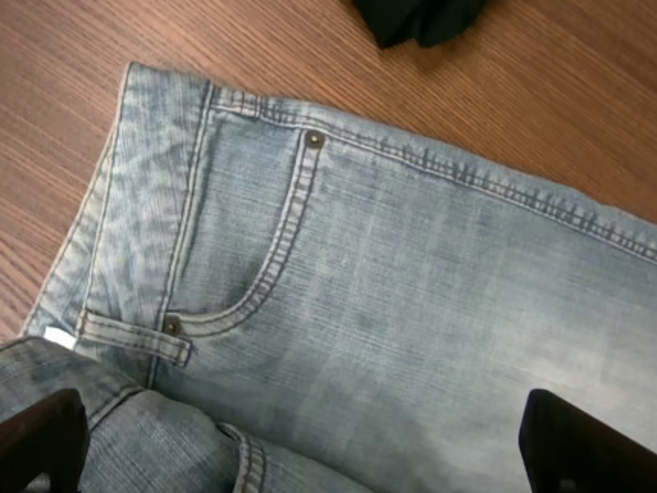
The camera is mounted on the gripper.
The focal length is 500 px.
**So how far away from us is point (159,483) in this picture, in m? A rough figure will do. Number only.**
0.16

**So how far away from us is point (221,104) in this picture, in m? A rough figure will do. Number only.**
0.24

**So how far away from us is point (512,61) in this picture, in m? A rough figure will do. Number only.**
0.26

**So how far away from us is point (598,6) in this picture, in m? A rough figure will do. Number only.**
0.26

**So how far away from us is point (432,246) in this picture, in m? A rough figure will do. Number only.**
0.26

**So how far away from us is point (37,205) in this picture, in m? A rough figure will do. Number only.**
0.24

